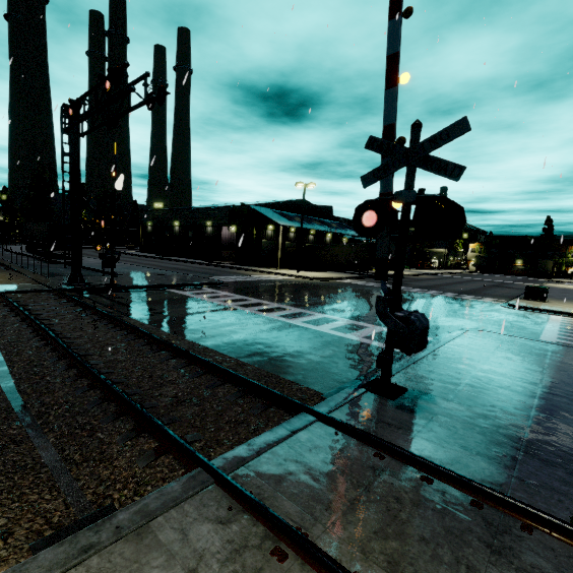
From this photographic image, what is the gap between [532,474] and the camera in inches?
173

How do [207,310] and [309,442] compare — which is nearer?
[309,442]

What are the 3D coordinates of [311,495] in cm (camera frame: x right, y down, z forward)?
(28, 237, 364)

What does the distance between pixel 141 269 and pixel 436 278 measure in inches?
1581

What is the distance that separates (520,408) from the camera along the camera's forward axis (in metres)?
6.38

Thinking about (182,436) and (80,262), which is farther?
(80,262)

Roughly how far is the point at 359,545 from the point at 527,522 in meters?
1.95

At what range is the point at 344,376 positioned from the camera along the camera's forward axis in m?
7.99

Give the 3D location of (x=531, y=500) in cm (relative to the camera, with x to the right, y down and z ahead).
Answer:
(289, 253, 391)

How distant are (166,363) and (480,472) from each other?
20.7 ft

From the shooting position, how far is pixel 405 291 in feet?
94.3

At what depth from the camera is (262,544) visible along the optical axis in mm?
2972

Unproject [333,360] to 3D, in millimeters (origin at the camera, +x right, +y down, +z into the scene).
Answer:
(1309, 2080, 9126)

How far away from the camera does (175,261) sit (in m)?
46.3

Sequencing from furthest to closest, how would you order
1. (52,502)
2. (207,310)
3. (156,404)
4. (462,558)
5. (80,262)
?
(80,262) → (207,310) → (156,404) → (52,502) → (462,558)

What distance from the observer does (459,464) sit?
446 centimetres

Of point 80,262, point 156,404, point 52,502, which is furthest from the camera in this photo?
point 80,262

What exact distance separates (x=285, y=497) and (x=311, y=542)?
0.73 m

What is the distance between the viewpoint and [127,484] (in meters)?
3.74

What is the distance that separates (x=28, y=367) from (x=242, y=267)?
32.6 meters

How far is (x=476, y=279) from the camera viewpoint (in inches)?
2093

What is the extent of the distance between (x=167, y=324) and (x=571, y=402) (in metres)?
11.2

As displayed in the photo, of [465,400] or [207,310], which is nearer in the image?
[465,400]
